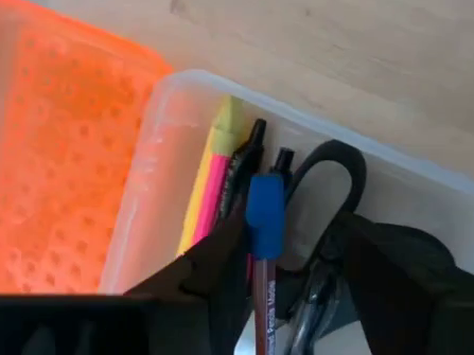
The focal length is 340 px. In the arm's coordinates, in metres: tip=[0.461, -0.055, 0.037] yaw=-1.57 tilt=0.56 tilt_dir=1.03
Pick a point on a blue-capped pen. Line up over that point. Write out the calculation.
Blue-capped pen: pixel (263, 217)
Spot straight below the gripper: (293, 224)
Offset right in the picture ≈ -0.002 m
Offset up in the picture ≈ 0.005 m
Picture right, in the arm's axes = (cos(yaw), sin(yaw)) = (cos(-1.57), sin(-1.57)) = (0.001, -1.000)
Picture up, in the arm's axes = (-sin(yaw), cos(yaw)) = (1.000, 0.001)
Move = offset right · picture right + offset up · picture up = -0.002 · (0.001, -1.000) + 0.005 · (1.000, 0.001) = (0.005, 0.002) m
New position = tip + move = (0.461, -0.055) + (0.005, 0.002) = (0.466, -0.053) m
Distance to move = √(0.005² + 0.002²) = 0.005 m
Lined up before moving (within 0.02 m)? 0.005 < 0.02, so yes
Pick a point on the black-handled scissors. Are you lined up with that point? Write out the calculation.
Black-handled scissors: pixel (328, 180)
Spot straight below the gripper: (293, 224)
Offset right in the picture ≈ 0.001 m
Offset up in the picture ≈ 0.010 m
Picture right, in the arm's axes = (cos(yaw), sin(yaw)) = (cos(-1.57), sin(-1.57)) = (0.001, -1.000)
Picture up, in the arm's axes = (-sin(yaw), cos(yaw)) = (1.000, 0.001)
Move = offset right · picture right + offset up · picture up = 0.001 · (0.001, -1.000) + 0.010 · (1.000, 0.001) = (0.010, -0.001) m
New position = tip + move = (0.461, -0.055) + (0.010, -0.001) = (0.471, -0.056) m
Distance to move = √(0.010² + (-0.001)²) = 0.010 m
Lined up (within 0.02 m)? 0.010 < 0.02, so yes
